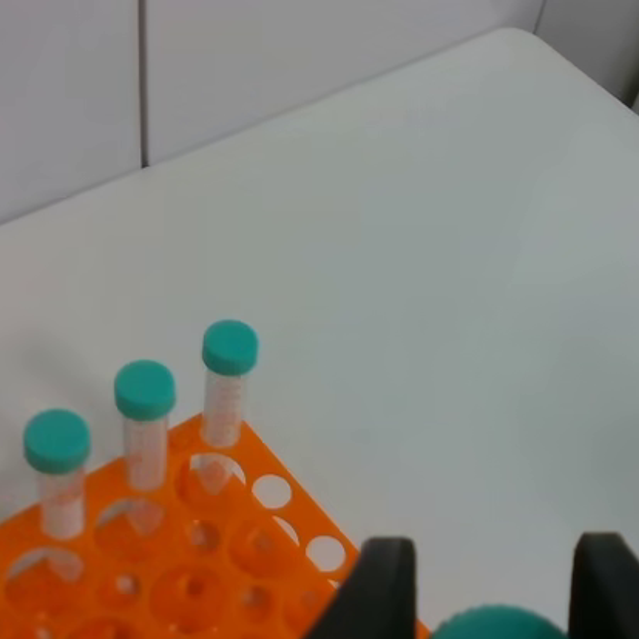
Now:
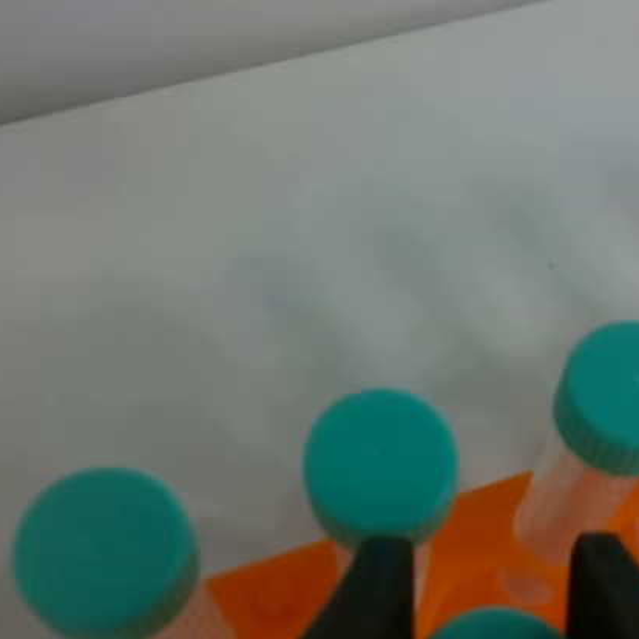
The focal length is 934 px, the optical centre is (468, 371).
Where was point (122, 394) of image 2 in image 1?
out of view
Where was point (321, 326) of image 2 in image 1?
out of view
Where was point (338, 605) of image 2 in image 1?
on the gripper
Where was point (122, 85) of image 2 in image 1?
out of view
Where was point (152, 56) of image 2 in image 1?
out of view
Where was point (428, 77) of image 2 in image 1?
out of view
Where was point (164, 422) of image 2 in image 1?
out of view
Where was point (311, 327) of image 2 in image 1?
out of view
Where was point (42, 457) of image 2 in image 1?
out of view
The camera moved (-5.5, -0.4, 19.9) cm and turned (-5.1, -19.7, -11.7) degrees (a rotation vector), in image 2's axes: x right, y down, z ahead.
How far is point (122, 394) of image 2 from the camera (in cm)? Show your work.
Match in image 1: out of view, so can't triangulate
Depth by eye ≈ 28.8 cm
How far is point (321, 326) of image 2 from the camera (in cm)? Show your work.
Match in image 1: out of view, so can't triangulate
Depth by eye ≈ 30.5 cm
